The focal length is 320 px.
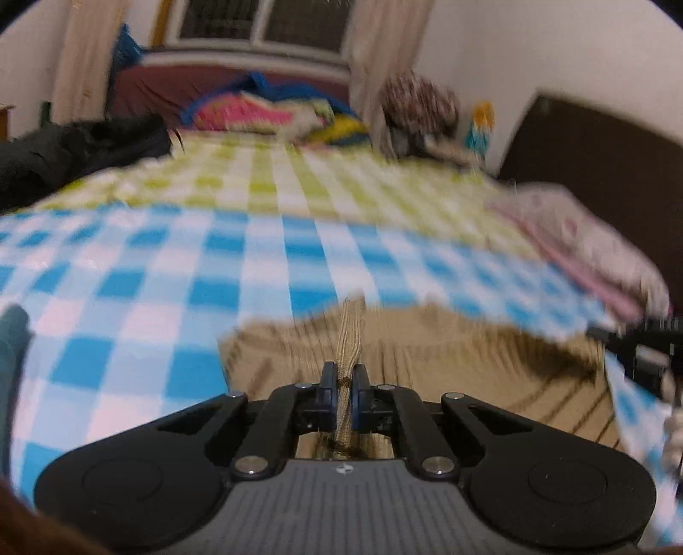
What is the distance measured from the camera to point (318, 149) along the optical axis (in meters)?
1.10

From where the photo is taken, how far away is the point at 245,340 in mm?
258

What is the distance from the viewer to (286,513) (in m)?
0.05

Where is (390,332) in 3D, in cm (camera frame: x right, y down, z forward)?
(4.8, 3.8, 33.2)

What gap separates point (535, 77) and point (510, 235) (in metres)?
1.25

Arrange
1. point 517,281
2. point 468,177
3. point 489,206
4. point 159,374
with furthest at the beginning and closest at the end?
1. point 468,177
2. point 489,206
3. point 517,281
4. point 159,374

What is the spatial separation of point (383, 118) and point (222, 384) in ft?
6.89

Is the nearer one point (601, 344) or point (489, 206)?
point (601, 344)

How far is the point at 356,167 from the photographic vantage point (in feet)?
3.18

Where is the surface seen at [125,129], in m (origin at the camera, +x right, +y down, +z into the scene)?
(-0.568, -0.432, 0.597)

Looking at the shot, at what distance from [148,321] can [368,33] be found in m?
2.18

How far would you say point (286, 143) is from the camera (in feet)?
3.59

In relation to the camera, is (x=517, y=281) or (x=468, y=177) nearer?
(x=517, y=281)

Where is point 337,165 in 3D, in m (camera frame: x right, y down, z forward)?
(-0.025, -0.410, 0.941)

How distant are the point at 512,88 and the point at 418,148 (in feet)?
2.40

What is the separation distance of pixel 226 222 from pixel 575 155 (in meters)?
1.38

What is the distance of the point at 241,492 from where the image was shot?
0.165ft

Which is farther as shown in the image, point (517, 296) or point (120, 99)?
point (120, 99)

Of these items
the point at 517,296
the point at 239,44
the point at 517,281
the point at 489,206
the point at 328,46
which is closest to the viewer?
the point at 517,296

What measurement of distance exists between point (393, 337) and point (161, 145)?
790 millimetres

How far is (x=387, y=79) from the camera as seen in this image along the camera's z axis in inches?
68.54

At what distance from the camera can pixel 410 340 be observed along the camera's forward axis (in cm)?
31.8

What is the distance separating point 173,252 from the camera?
1.197 ft
